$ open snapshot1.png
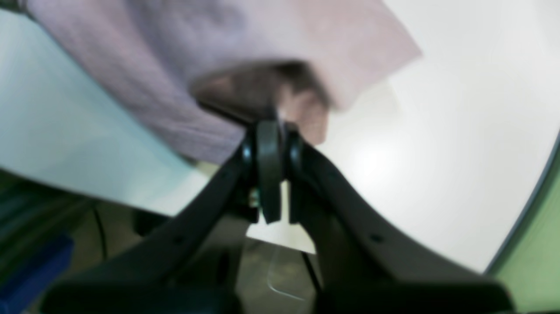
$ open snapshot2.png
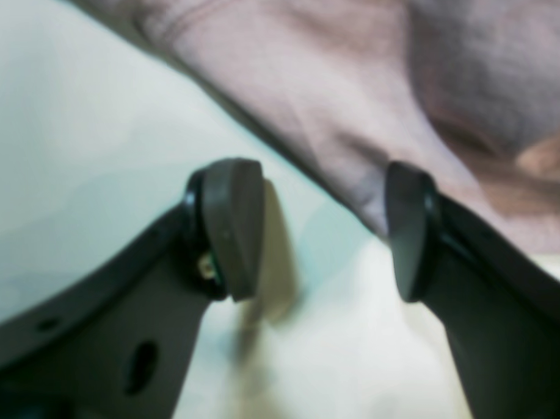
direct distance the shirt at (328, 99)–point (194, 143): 4.9 centimetres
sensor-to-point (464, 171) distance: 11.1 centimetres
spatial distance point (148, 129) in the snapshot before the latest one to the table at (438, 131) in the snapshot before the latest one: 19.0 centimetres
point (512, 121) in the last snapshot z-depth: 9.4 centimetres
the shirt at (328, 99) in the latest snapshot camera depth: 11.0 centimetres
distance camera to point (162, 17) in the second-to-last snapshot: 11.6 centimetres
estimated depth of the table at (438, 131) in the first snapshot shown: 17.0 centimetres
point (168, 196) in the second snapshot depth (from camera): 12.3 centimetres
